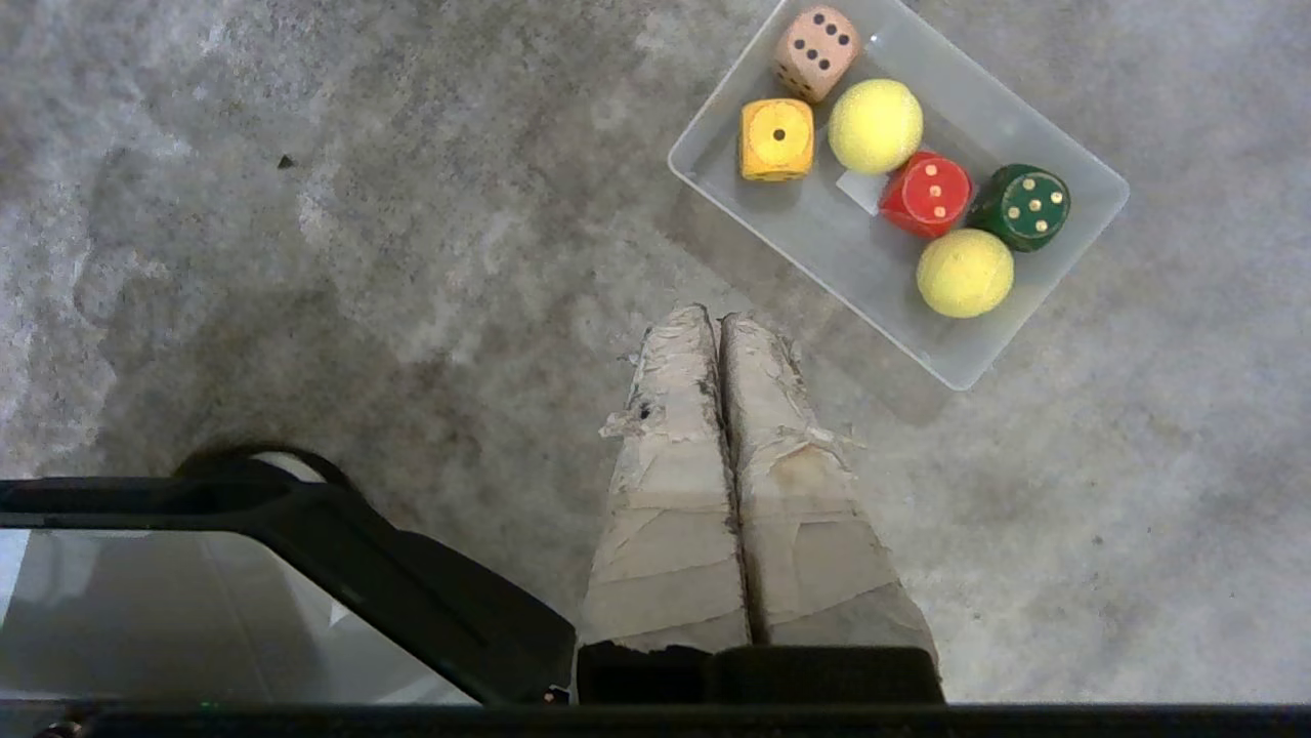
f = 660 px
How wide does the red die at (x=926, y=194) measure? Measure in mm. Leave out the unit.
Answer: 57
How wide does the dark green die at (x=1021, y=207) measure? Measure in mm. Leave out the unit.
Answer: 58
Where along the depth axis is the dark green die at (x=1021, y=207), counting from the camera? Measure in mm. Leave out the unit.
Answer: 463
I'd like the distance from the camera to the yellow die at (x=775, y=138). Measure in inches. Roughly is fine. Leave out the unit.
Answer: 18
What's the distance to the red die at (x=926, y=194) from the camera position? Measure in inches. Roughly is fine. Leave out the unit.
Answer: 18
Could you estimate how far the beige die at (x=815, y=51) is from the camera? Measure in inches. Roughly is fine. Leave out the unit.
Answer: 18
